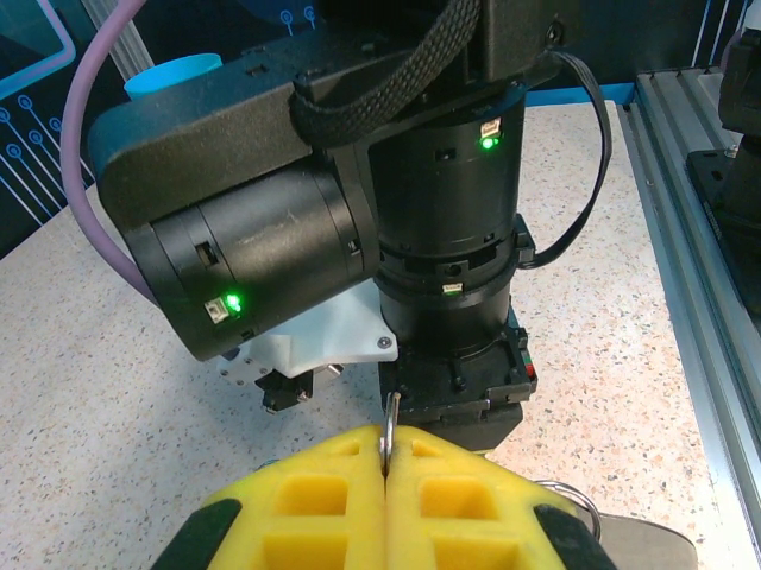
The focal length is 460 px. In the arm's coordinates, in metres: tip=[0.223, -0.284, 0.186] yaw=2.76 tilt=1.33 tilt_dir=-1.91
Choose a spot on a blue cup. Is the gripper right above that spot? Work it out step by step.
Blue cup: at (157, 77)
Going straight down, the gripper lands: below the picture
Offset right in the picture ≈ -0.207 m
Offset up in the picture ≈ 0.373 m
Picture right, in the arm's axes = (cos(yaw), sin(yaw)) = (cos(2.76), sin(2.76)) = (-0.928, 0.372)
Picture up, in the arm's axes = (-sin(yaw), cos(yaw)) = (-0.372, -0.928)
Move = offset right × picture right + offset up × picture up = -0.207 × (-0.928, 0.372) + 0.373 × (-0.372, -0.928) = (0.053, -0.423) m
New position = tip + move = (0.223, -0.284) + (0.053, -0.423) = (0.276, -0.707) m
Length of the move = √(0.053² + (-0.423)²) = 0.426 m
Lined up (within 0.02 m)? 0.426 ≥ 0.02, so no
